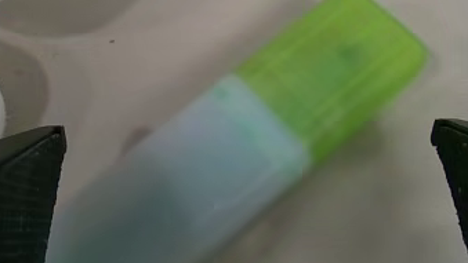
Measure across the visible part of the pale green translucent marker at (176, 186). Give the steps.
Real span: about 2.5 cm
Opposite edges: (139, 142), (223, 241)
Apparent span = sqrt((223 - 139)^2 + (241 - 142)^2) = 130 px
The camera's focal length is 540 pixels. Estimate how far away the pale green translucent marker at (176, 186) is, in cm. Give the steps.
Depth = focal length * real span / apparent span = 540 * 2.5 / 130 = 10.4 cm
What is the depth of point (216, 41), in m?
0.13
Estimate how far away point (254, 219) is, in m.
0.12
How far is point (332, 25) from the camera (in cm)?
11.4
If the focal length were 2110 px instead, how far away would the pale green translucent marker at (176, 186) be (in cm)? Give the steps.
Depth = focal length * real span / apparent span = 2110 * 2.5 / 130 = 40.6 cm
